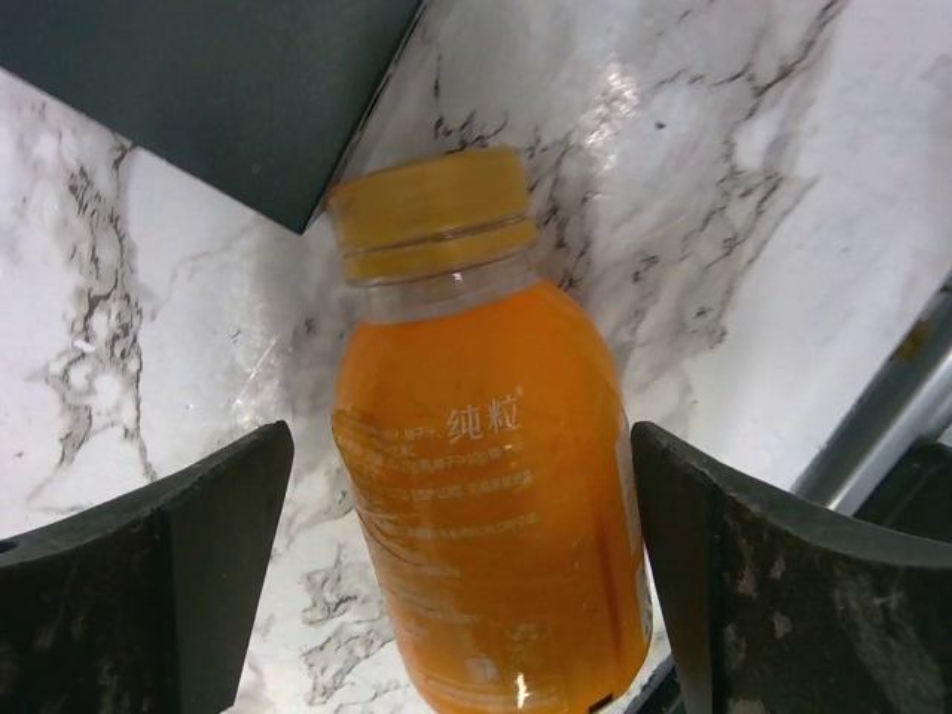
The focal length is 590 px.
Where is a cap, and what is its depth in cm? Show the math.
Location: (441, 214)
Opposite edges: (338, 237), (527, 195)
Apparent span = √((527 - 338)² + (237 - 195)²) = 194 px
True span ≈ 3.9 cm
Distance = focal length × true span / apparent span = 590 × 3.9 / 194 = 11.9 cm
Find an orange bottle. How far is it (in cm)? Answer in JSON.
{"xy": [481, 427], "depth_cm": 10.6}
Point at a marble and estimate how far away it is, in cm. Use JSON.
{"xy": [738, 159], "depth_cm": 13.9}
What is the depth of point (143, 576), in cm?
8.5
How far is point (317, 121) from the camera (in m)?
0.106
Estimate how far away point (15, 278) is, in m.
0.139
